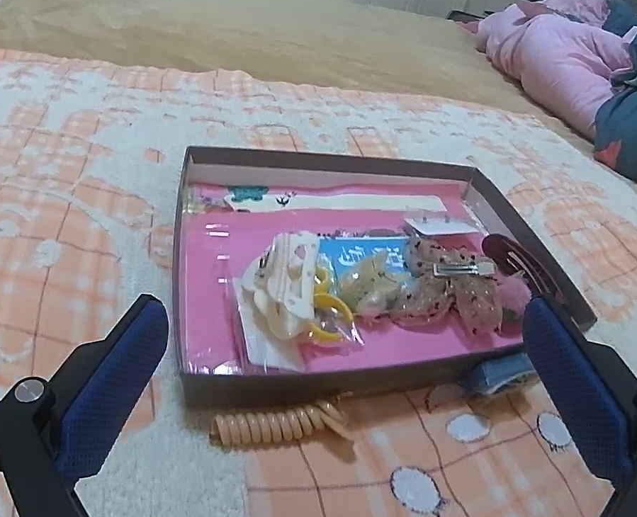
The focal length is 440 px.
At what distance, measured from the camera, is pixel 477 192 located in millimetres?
445

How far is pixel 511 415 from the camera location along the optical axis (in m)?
0.263

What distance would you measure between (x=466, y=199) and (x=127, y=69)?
49.9 centimetres

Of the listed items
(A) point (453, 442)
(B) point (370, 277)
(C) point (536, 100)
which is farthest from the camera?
(C) point (536, 100)

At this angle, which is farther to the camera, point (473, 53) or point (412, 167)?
point (473, 53)

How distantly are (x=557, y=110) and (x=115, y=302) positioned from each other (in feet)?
3.097

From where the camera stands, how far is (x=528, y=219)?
45.4 cm

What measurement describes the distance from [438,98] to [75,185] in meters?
0.631

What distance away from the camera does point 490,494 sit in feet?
0.700

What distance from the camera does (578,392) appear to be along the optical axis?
7.9cm

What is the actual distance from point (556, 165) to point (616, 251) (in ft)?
0.696

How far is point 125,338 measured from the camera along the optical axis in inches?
3.63

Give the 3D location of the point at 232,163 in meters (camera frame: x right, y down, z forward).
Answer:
(-0.078, -0.084, 0.382)

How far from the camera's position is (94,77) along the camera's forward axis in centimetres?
50.6

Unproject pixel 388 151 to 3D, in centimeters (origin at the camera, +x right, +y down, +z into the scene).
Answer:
(8.3, -12.6, 50.1)

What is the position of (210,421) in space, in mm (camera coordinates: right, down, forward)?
(-60, 92, 227)

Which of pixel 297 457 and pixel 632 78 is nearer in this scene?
pixel 297 457

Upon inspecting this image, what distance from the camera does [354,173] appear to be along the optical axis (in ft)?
1.372

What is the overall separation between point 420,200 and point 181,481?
349 mm

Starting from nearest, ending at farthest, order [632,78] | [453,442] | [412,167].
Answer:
[453,442]
[412,167]
[632,78]

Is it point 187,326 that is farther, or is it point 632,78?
point 632,78

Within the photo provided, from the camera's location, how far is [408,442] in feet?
0.782

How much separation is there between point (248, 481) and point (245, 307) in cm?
10.8
